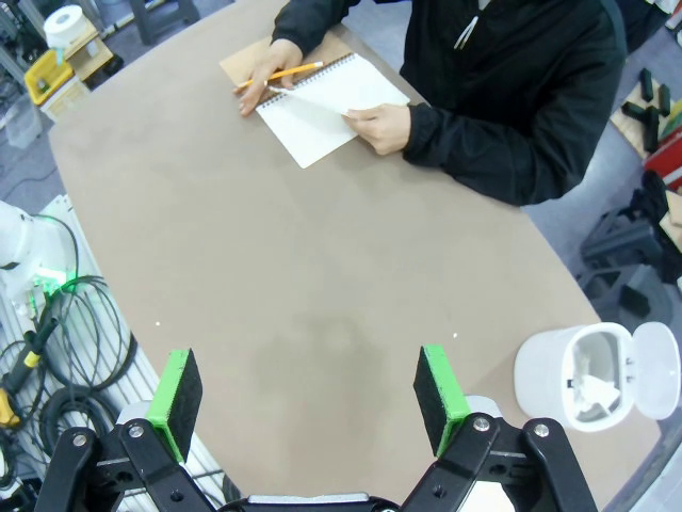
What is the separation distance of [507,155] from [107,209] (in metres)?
0.633

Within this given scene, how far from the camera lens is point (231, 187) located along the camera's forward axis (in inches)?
22.18

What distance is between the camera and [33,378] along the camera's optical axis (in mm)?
599

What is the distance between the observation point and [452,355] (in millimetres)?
517

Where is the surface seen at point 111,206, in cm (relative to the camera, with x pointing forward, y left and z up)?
(55.3, 37.7, 9.6)

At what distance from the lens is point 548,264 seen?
1.803ft

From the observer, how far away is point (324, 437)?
1.605 feet

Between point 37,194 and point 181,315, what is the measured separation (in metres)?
1.687

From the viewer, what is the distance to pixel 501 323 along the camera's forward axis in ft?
1.731

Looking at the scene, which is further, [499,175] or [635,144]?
[635,144]

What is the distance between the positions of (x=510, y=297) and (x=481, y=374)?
12.3 centimetres

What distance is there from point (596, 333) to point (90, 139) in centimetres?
87.1

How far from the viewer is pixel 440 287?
0.537m

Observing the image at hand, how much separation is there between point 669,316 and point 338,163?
51.80 inches

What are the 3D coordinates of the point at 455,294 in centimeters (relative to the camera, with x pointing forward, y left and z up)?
(53.5, -16.2, -4.2)

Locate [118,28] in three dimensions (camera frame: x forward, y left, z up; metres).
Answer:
(1.740, 1.339, 1.422)

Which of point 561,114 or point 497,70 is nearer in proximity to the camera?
point 561,114

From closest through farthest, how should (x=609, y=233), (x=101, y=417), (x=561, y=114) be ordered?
(x=561, y=114) < (x=101, y=417) < (x=609, y=233)

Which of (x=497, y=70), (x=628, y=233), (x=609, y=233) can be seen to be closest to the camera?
(x=497, y=70)

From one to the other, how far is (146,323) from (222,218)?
19.3 centimetres

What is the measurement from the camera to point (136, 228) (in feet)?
1.792

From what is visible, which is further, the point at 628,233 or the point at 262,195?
the point at 628,233

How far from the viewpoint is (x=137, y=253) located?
0.538 meters
